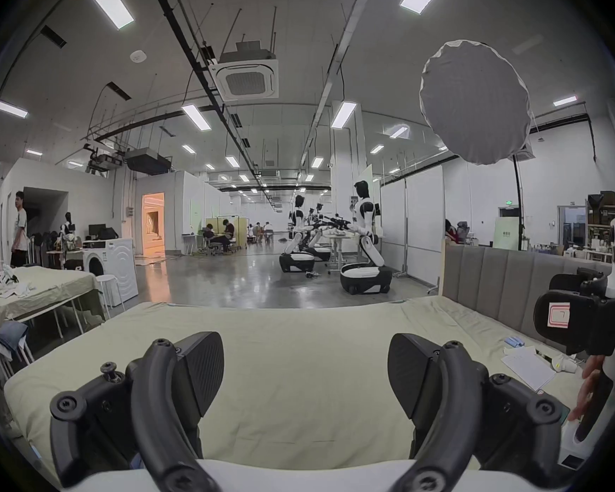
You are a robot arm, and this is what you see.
- How far does the camera sit from the spot at (302,402), in metres? Tell me briefly.
- 0.41 meters from the camera.
- Please tell me the depth of the spot at (130,218) as seen from the camera. I need it in metres. Tell me briefly.
- Close to 5.63 meters.
- Find the distance between the spot at (182,188) and the camera. I need it in metres. Tell me briefly.
- Maybe 6.22 meters.
- Could you tell me how far apart the spot at (352,415) and the spot at (309,245) really are, in metres? Tell me briefly.
- Best guess: 5.15 meters.
